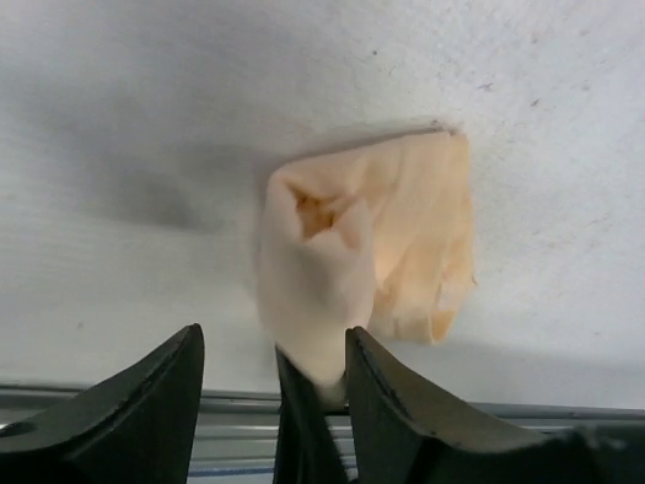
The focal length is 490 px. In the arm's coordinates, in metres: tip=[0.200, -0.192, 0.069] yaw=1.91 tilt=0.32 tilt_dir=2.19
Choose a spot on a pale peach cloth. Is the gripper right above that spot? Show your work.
Pale peach cloth: pixel (366, 246)
Going straight down, the gripper lands at: (241, 232)
Offset right in the picture ≈ 0.032 m
Offset up in the picture ≈ 0.018 m (measured parallel to the ground, though from here the point appears below the landing spot)
Picture right, in the arm's axes = (cos(yaw), sin(yaw)) = (cos(1.91), sin(1.91)) = (-0.333, 0.943)
Picture up, in the arm's axes = (-sin(yaw), cos(yaw)) = (-0.943, -0.333)
Move = offset right * picture right + offset up * picture up = 0.032 * (-0.333, 0.943) + 0.018 * (-0.943, -0.333) = (-0.028, 0.024) m
Goal = tip + move = (0.200, -0.192) + (-0.028, 0.024) = (0.172, -0.168) m
Distance to move = sqrt((-0.028)^2 + 0.024^2) = 0.037 m
Lined up (within 0.02 m)? 0.037 >= 0.02, so no
